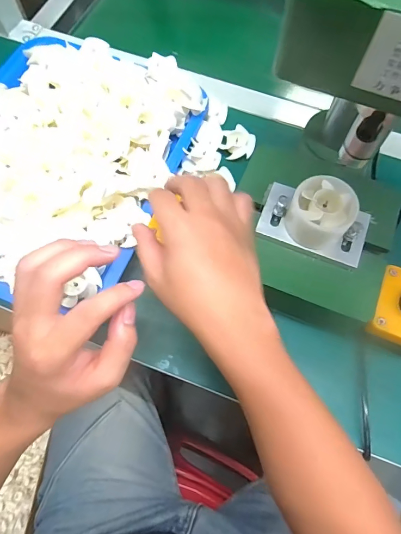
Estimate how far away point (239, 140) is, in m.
0.45
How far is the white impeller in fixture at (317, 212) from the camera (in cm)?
32.7
